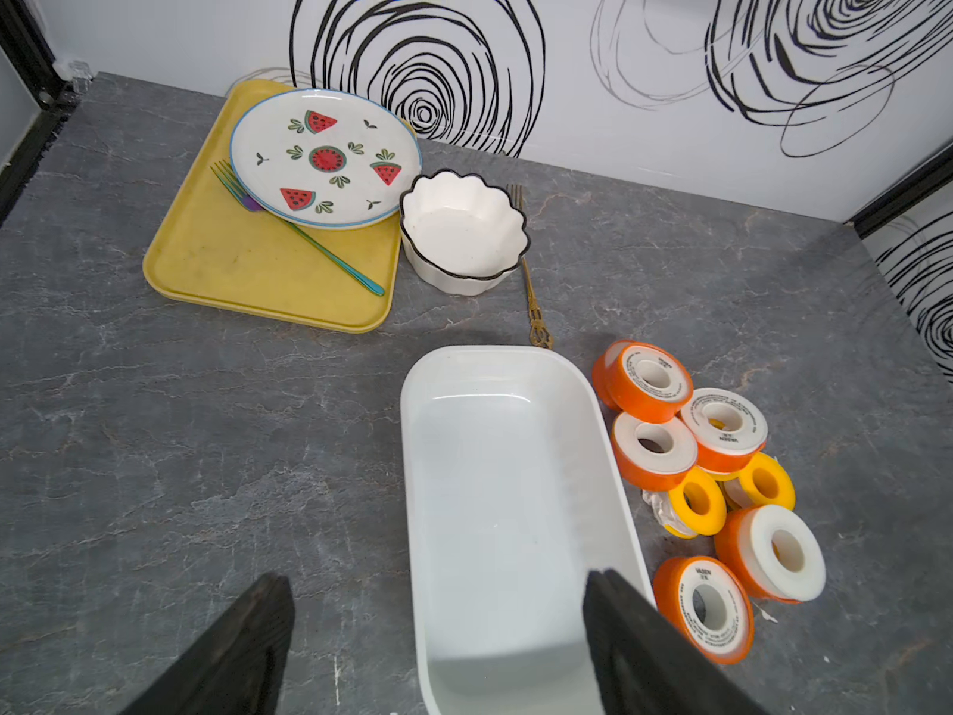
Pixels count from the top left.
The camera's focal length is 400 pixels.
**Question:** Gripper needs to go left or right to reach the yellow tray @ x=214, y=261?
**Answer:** left

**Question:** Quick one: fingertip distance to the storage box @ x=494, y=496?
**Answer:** 25.8 cm

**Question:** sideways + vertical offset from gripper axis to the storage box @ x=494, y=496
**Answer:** right by 4.9 cm, down by 16.3 cm

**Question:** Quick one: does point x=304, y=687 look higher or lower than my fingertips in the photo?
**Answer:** lower

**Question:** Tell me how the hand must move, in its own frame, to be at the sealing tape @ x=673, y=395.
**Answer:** right by 21.2 cm, down by 10.0 cm, forward by 24.4 cm

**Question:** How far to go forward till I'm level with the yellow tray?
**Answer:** 32.0 cm

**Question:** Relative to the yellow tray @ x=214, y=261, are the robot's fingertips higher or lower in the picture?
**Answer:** lower

